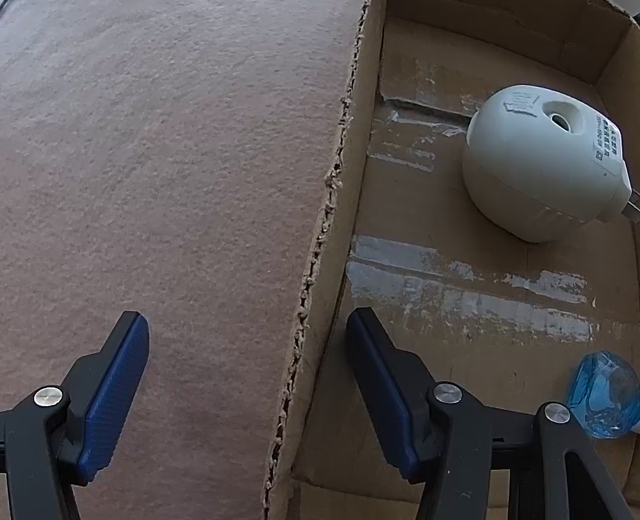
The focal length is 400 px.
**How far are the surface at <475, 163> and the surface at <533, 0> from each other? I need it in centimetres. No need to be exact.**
I get 14 centimetres.

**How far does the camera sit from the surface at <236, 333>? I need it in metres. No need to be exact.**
Close to 0.13 metres.

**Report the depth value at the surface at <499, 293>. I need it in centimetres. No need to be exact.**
Approximately 14 centimetres.

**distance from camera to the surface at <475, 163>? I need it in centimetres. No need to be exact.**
Somewhere near 14 centimetres.

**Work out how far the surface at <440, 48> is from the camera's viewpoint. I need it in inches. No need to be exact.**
I'd estimate 8 inches.

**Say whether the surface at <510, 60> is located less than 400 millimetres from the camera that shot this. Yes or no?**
Yes

